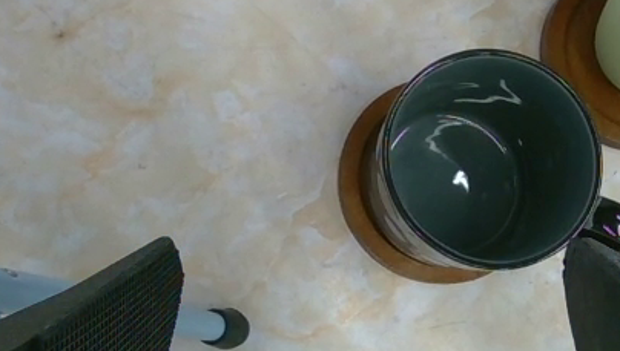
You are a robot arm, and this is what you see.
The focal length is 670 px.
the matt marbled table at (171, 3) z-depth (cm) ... 36.5
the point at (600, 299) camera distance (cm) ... 12.1
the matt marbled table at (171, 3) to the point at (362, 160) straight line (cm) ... 13.5
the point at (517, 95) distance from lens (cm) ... 29.0
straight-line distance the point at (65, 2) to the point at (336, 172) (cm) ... 17.1
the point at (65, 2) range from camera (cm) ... 36.4
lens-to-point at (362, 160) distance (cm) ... 34.4
